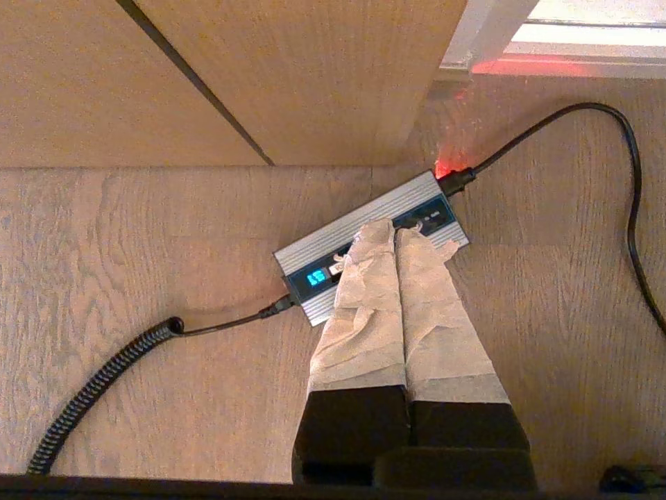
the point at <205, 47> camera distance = 254mm
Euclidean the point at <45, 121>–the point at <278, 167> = 270mm
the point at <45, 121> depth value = 392mm
